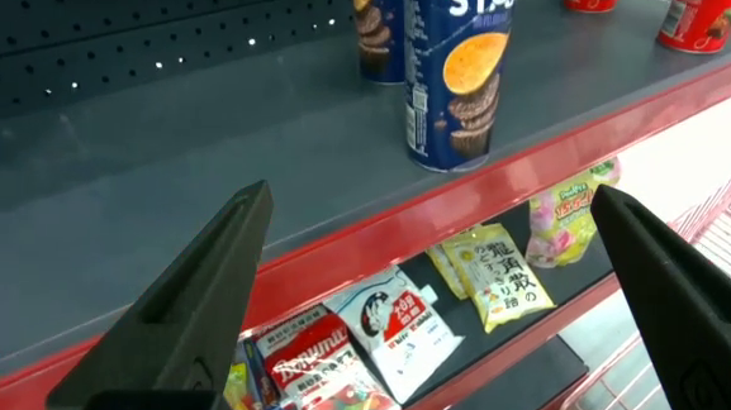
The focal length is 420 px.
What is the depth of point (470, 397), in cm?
94.2
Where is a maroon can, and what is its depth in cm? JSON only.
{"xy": [710, 1], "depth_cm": 41.9}
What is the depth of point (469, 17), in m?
0.231
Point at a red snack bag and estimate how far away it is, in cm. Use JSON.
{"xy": [316, 367], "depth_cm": 58.4}
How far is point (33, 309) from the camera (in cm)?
23.7
